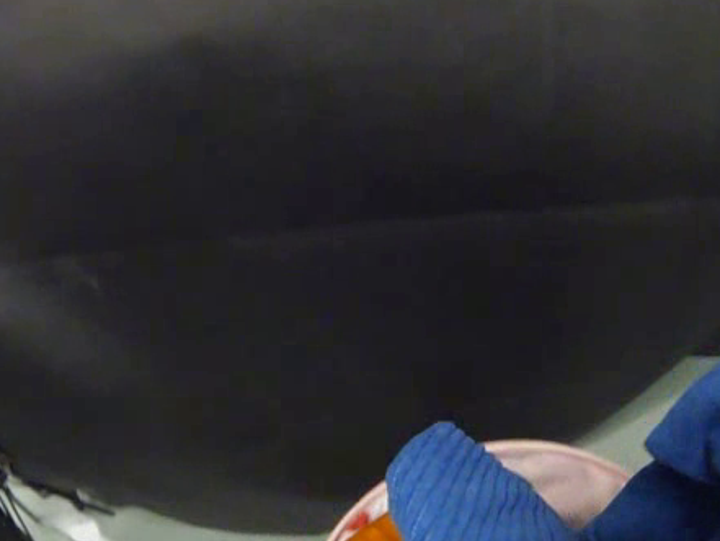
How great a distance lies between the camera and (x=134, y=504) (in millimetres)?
710

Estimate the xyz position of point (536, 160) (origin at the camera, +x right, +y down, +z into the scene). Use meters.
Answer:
(0.164, -0.119, 0.463)

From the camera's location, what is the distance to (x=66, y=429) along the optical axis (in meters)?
0.59

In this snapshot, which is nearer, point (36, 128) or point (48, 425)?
point (36, 128)

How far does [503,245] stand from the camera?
1.675 feet

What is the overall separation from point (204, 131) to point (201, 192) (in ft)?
0.20

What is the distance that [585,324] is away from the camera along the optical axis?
0.59m

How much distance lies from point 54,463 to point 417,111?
72.2 centimetres

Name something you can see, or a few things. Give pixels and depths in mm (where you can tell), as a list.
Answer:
- blue cloth (699, 492)
- pale pink laundry hamper (536, 460): 441 mm

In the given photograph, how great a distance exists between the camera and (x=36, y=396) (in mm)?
554

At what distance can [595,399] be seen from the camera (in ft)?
2.26

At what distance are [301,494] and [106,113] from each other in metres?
0.64

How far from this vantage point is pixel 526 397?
0.66 meters

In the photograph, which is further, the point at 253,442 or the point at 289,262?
the point at 253,442

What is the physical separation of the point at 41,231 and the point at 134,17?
24.2cm

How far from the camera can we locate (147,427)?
0.59 metres

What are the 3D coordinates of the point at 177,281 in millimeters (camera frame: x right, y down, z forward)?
(-181, 11, 493)

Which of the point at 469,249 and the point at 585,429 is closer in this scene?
the point at 469,249
